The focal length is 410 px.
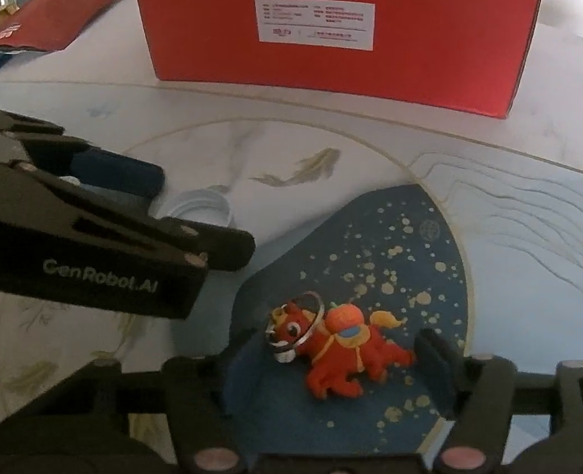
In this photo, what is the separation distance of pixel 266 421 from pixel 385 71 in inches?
8.84

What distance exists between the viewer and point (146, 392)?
0.085 metres

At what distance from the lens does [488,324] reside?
16.4cm

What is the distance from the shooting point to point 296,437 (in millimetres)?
143

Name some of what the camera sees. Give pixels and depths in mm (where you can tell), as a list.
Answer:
- key ring (319,332)
- red box lid (64,3): 455 mm
- cap (198,206): 223 mm

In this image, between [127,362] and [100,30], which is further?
[100,30]

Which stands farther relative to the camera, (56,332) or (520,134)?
(520,134)

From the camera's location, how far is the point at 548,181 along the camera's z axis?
0.216m

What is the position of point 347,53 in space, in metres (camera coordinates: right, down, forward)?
(0.035, -0.123, 0.258)

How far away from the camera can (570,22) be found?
0.824 m

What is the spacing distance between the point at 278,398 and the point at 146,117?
0.747 feet

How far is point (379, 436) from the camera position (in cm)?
14.0

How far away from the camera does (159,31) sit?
0.283 m

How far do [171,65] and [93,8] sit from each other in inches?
12.26

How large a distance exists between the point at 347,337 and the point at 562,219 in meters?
0.145

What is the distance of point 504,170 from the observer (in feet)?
0.735

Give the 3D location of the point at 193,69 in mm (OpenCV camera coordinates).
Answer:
(-80, -131, 307)

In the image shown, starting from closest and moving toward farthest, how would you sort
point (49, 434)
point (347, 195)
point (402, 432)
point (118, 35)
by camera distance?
point (49, 434), point (402, 432), point (347, 195), point (118, 35)
